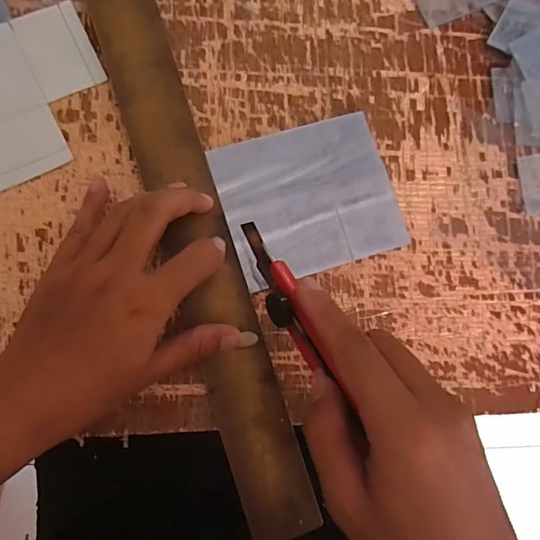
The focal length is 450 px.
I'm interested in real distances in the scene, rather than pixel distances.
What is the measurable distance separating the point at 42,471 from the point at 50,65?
1.339 feet

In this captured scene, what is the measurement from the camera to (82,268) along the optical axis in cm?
25.1

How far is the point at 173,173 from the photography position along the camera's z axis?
0.306 metres

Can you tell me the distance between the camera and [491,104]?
1.224 feet

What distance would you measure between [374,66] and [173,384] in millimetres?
284

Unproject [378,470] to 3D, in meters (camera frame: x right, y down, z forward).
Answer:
(0.048, 0.090, 0.199)

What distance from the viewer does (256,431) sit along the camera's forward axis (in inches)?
11.60

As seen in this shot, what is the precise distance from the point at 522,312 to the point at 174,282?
26.4cm

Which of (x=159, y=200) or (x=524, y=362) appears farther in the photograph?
(x=524, y=362)

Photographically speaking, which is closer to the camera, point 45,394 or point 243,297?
point 45,394

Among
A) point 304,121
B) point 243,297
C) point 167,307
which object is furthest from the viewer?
point 304,121

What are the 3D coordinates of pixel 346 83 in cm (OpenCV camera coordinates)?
(5.7, -14.2, 35.4)

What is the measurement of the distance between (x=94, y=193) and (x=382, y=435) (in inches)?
8.85

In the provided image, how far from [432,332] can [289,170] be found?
0.518 feet

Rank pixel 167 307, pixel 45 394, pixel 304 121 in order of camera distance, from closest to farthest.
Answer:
pixel 45 394
pixel 167 307
pixel 304 121

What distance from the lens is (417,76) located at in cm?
36.7

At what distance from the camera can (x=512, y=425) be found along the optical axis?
4.433 ft

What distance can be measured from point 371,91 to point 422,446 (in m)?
0.268

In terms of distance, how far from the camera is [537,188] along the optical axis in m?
0.368

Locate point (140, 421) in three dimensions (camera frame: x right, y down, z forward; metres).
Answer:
(-0.087, 0.101, 0.286)

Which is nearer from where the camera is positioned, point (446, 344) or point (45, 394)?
point (45, 394)

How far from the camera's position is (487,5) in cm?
38.7

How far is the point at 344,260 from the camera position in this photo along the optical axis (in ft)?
1.075
